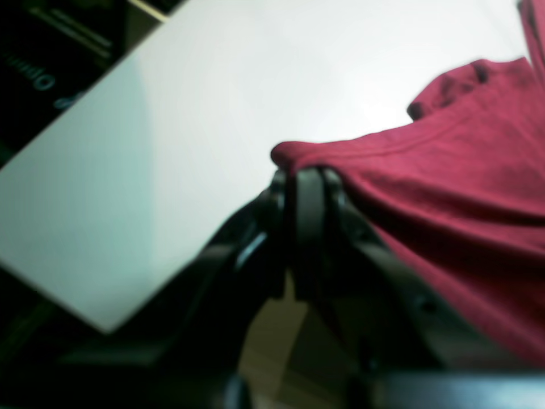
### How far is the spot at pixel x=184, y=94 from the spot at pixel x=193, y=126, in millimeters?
36

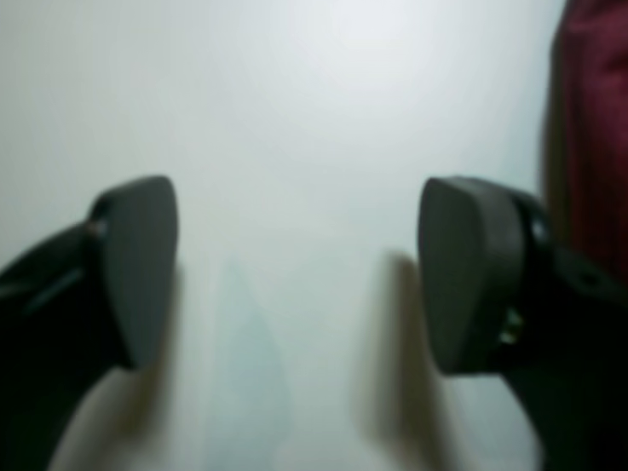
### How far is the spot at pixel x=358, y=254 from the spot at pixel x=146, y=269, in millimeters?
61

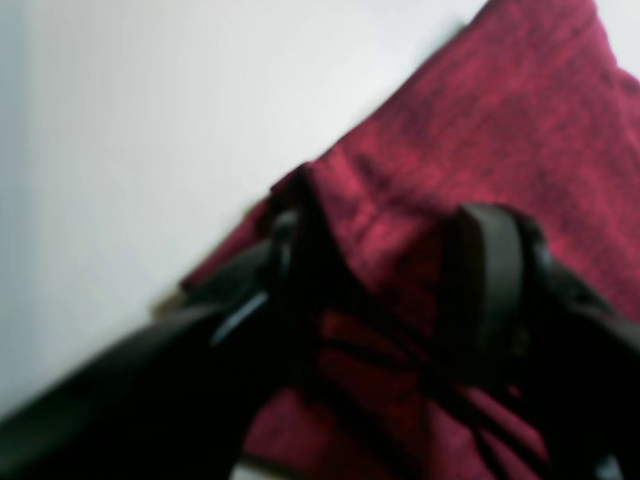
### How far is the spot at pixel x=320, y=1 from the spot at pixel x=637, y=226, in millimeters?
133

